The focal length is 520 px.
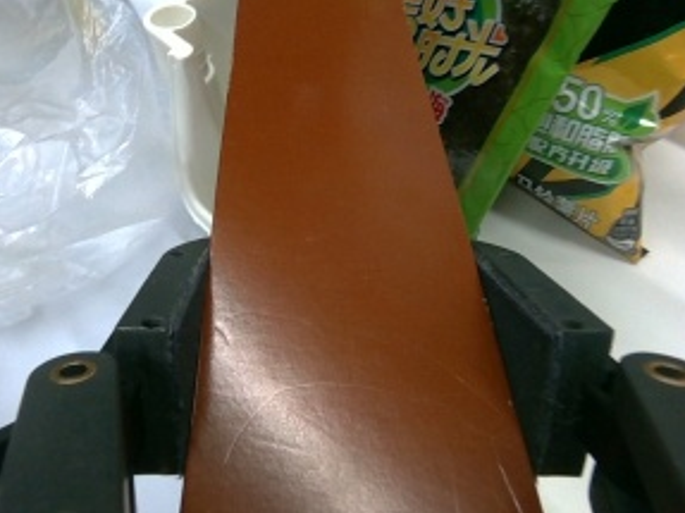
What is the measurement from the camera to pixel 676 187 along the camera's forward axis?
0.24 metres

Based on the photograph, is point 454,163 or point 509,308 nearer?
point 509,308

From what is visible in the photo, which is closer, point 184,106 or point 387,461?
point 387,461

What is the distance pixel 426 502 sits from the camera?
0.236 ft

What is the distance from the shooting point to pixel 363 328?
3.38 inches

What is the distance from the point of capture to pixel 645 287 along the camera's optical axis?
208mm

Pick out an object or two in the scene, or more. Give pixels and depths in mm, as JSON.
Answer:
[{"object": "green snack bag", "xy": [507, 56], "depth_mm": 167}, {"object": "box", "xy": [340, 270], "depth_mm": 92}]

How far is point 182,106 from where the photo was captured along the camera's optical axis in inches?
6.98

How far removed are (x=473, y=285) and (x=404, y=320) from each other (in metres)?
0.01

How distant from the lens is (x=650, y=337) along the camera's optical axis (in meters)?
0.20

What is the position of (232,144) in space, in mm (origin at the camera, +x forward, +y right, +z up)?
(114, -25, 25)

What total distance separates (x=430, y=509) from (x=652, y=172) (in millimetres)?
224

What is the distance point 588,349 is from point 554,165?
0.14m

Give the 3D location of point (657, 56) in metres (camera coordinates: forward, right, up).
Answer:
(0.174, 0.101, 0.065)

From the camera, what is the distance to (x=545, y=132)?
191 mm

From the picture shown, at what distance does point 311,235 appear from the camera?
0.10m

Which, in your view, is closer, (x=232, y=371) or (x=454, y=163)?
(x=232, y=371)

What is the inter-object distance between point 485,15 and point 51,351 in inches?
7.58
